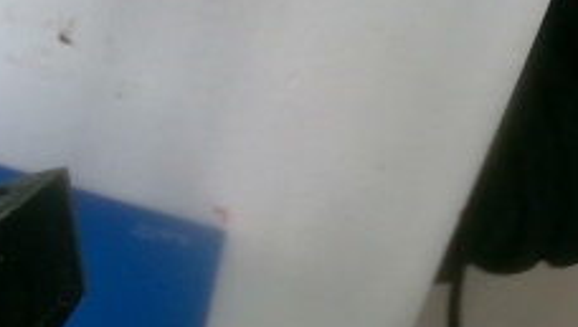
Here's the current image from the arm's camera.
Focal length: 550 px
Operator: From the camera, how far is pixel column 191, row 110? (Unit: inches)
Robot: 12.7 inches
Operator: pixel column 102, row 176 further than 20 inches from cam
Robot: No
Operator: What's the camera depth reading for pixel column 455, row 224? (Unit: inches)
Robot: 13.8 inches
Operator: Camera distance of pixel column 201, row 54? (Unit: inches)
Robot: 12.4 inches
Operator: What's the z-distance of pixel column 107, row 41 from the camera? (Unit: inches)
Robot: 12.2 inches
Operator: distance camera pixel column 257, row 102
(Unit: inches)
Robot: 12.7 inches
